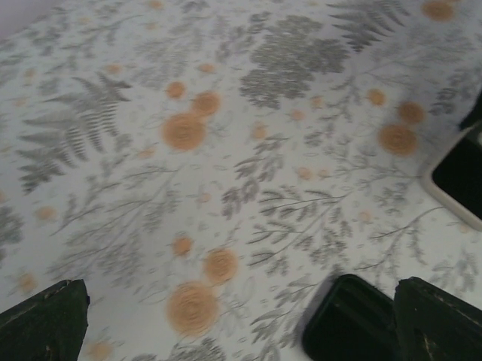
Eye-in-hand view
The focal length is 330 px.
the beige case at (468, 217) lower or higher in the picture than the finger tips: Higher.
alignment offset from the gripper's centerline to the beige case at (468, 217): Right: 20.9 centimeters, then down: 8.3 centimeters.
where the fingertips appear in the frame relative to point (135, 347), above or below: Above.
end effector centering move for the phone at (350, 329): Right: 8.9 centimeters, then down: 14.2 centimeters.
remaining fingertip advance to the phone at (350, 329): 11.1 centimeters.
